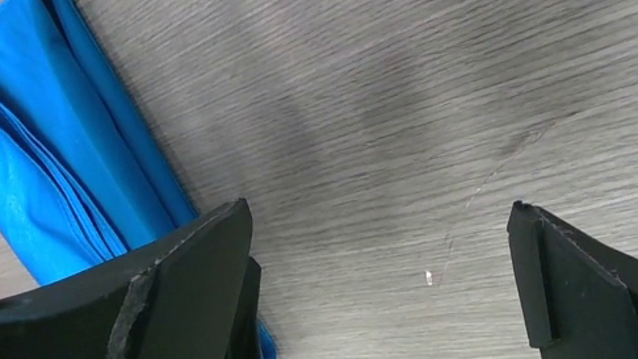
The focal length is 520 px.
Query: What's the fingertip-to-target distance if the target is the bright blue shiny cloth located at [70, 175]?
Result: 0.216m.
